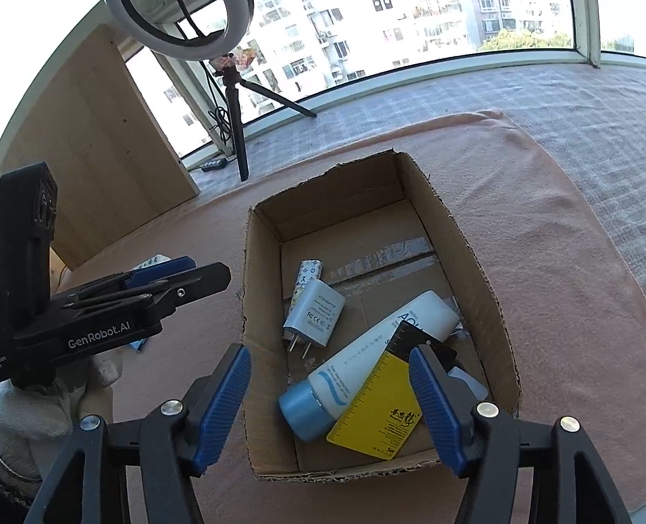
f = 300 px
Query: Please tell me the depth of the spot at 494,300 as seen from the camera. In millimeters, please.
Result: about 158 mm
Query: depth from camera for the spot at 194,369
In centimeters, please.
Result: about 29.4 cm
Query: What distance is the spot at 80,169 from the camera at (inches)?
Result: about 18.4 in
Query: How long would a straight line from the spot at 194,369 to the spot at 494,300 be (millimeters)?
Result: about 294 mm
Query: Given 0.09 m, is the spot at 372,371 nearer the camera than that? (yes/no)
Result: no
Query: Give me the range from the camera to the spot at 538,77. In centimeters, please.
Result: about 39.4 cm
